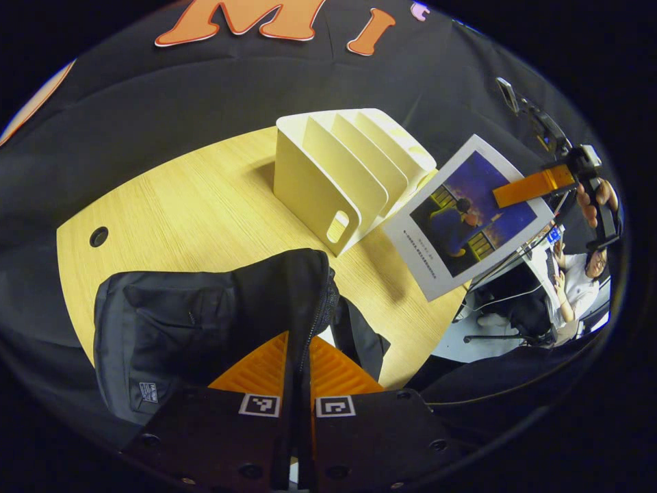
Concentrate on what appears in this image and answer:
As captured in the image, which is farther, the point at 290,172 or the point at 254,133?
the point at 254,133

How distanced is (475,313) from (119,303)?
6.466 ft

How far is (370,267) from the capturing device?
0.438m

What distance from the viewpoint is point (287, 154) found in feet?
1.131

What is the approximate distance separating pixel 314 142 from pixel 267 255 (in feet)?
0.895

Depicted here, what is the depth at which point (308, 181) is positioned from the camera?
349 millimetres

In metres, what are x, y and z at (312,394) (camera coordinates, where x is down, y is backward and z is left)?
(0.072, -0.073, 0.004)

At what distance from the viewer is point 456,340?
1.238m

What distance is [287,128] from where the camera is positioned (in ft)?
1.152

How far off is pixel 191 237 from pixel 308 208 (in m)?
0.236

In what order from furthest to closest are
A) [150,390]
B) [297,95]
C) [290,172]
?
1. [297,95]
2. [290,172]
3. [150,390]

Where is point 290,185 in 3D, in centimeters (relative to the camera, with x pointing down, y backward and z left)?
(-13.3, -39.8, 6.9)

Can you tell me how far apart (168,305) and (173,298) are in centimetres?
1.7

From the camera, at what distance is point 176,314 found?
25.7cm

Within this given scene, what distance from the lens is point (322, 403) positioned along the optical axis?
0.206 ft

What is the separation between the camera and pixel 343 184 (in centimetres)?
42.0

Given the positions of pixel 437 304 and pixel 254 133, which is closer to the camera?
pixel 437 304
